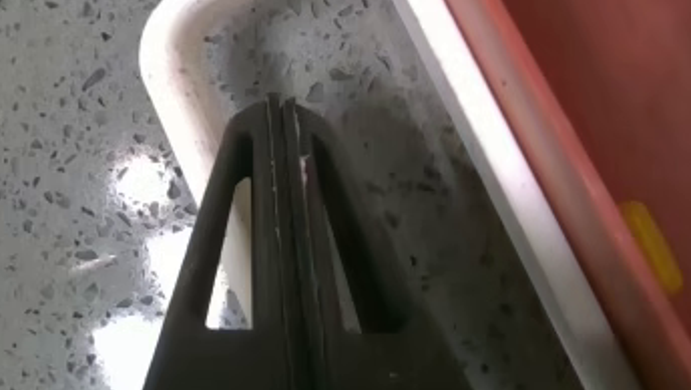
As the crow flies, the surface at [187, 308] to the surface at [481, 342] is 0.09 metres.
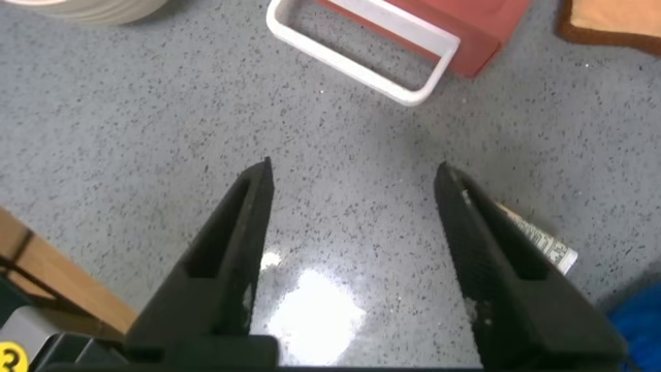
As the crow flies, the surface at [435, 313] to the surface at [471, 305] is 0.21 metres.
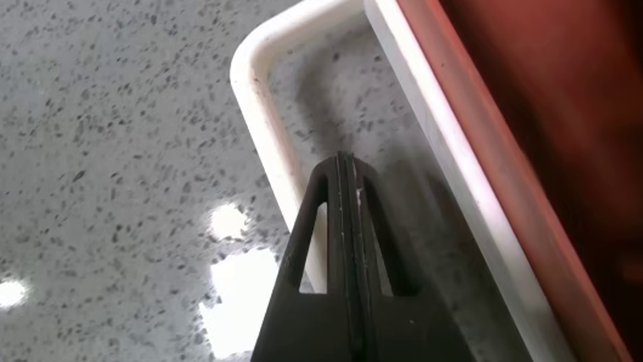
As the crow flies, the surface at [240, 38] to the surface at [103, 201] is 0.10 metres.
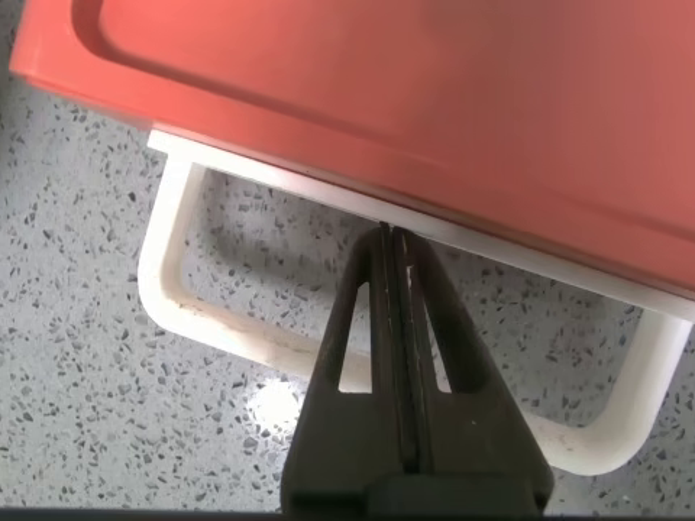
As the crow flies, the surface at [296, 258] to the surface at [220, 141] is 0.09 metres.
